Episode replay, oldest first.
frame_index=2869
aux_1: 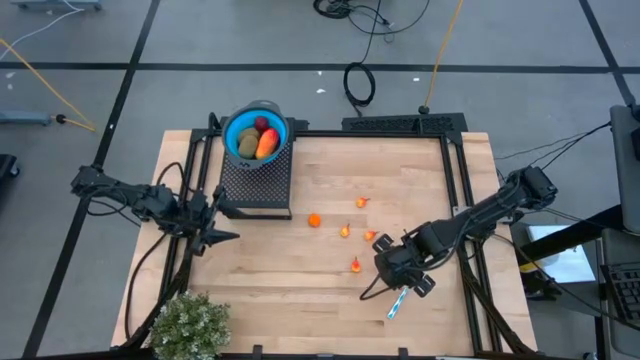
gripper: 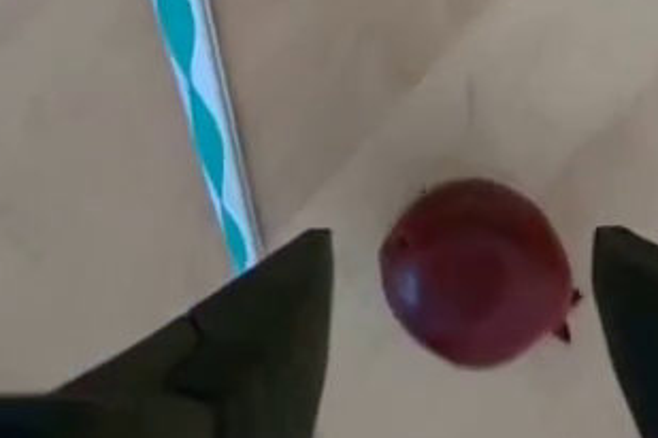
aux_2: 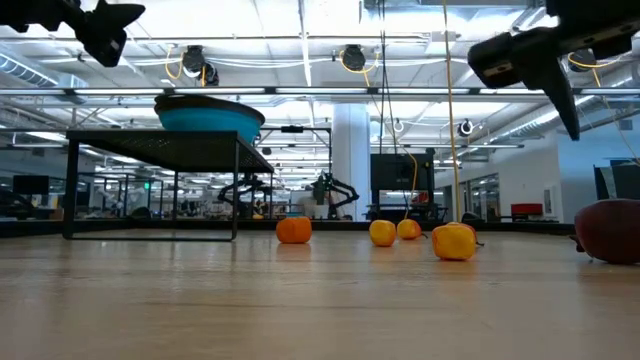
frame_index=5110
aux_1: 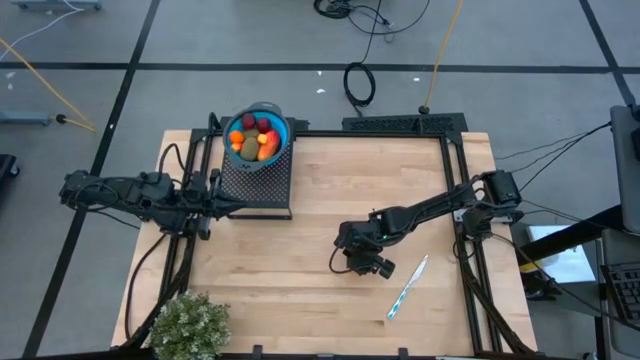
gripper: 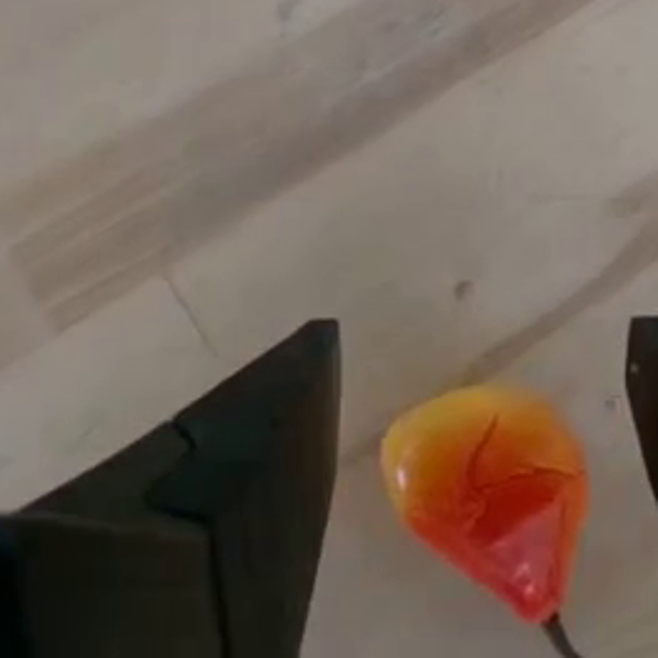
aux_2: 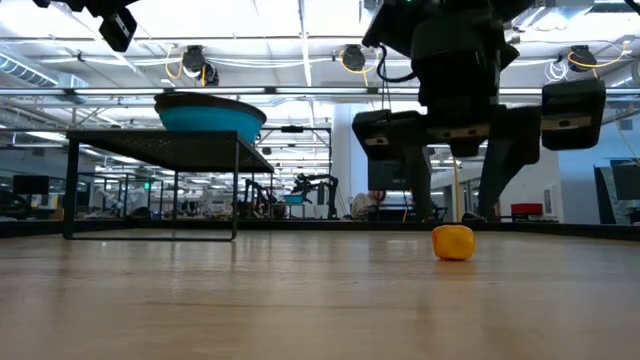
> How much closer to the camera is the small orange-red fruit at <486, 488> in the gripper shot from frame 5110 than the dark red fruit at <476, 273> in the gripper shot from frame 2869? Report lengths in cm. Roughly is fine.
5
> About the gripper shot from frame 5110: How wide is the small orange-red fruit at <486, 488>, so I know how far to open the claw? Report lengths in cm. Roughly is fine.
3
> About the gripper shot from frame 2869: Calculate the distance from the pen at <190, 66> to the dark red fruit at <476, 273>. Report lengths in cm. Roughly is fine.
10
